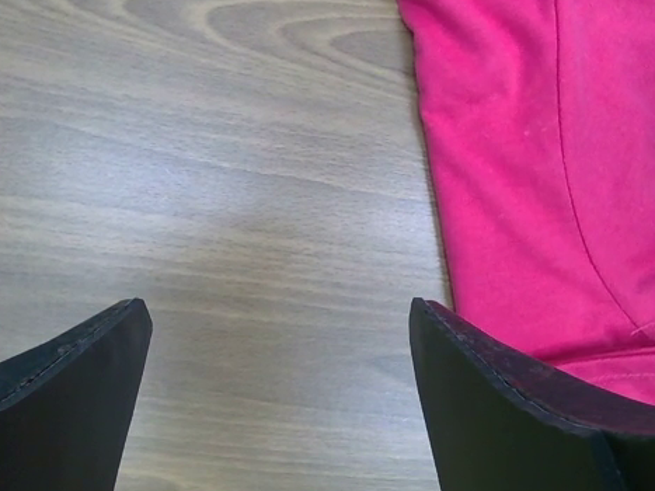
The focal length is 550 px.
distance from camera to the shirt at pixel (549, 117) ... 25.6 cm
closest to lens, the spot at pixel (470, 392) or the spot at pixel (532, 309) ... the spot at pixel (470, 392)
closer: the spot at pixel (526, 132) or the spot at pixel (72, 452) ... the spot at pixel (72, 452)
